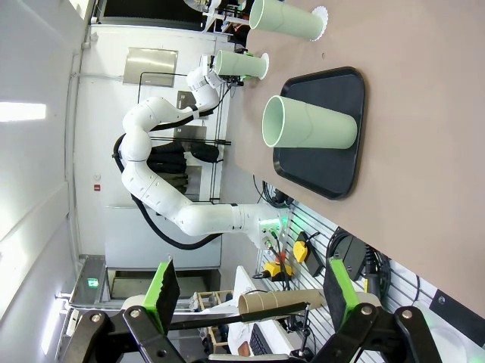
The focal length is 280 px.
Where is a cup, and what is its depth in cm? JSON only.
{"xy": [293, 124], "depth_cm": 41.5}
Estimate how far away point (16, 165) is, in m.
2.246
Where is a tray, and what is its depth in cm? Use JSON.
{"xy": [323, 170], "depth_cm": 57.4}
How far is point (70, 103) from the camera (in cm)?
359.6
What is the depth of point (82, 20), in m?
3.329
